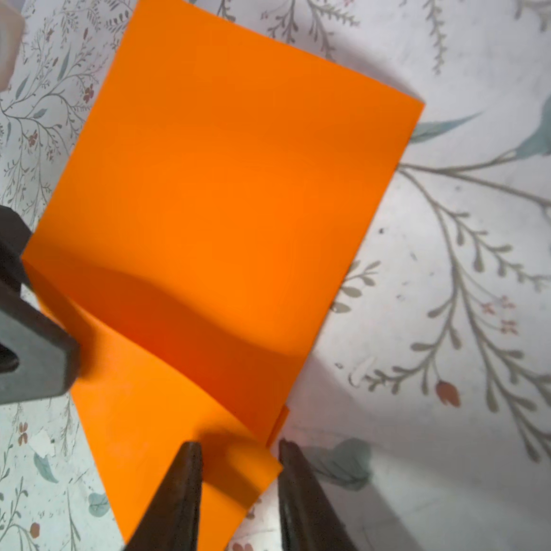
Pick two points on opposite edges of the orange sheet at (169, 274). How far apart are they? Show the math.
Actual span ≈ 10.0 cm
Endpoints: (40, 221), (315, 336)
Span in pixels = √((315 - 40)² + (336 - 221)²) = 298 px
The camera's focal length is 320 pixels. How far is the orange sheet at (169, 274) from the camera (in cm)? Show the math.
Distance from the camera = focal length × actual span / span in pixels = 320 × 10.0 / 298 = 10.7 cm
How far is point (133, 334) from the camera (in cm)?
10.7
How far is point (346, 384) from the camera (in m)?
0.100
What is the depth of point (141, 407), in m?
0.107
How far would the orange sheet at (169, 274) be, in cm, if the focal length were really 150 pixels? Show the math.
Distance from the camera = focal length × actual span / span in pixels = 150 × 10.0 / 298 = 5.0 cm
